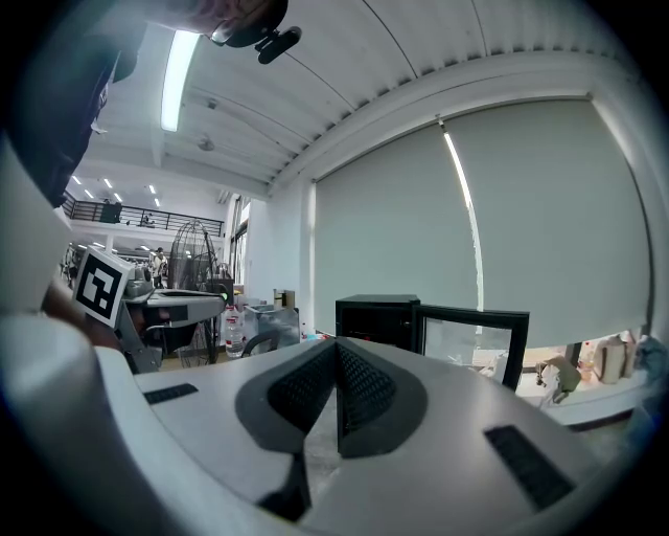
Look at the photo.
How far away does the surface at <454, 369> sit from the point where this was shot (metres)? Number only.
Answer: 0.061
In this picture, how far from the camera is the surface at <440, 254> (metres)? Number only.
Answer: 1.142
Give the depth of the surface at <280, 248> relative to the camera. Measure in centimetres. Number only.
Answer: 245.0
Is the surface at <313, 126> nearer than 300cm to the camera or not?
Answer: Yep
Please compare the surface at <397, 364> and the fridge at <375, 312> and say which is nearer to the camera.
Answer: surface at <397, 364>
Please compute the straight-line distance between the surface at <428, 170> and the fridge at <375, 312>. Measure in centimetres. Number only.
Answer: 134.2
